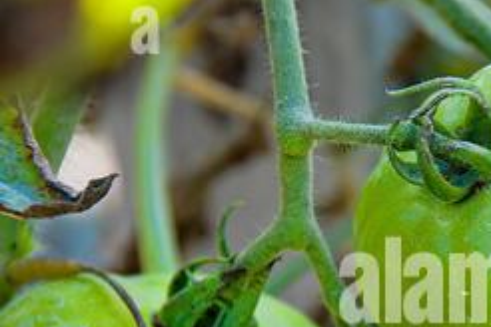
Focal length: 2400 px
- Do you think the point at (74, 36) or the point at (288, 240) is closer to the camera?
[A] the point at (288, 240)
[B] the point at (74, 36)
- B
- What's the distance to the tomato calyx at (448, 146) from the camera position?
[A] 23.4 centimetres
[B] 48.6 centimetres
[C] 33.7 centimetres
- B
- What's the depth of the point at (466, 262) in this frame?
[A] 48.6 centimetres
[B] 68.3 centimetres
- A
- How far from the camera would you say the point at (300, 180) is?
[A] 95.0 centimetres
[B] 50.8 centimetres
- B
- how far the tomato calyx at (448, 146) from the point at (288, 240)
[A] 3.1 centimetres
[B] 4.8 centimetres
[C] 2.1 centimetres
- B
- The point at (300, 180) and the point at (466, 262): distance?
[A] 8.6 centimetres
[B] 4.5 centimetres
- B
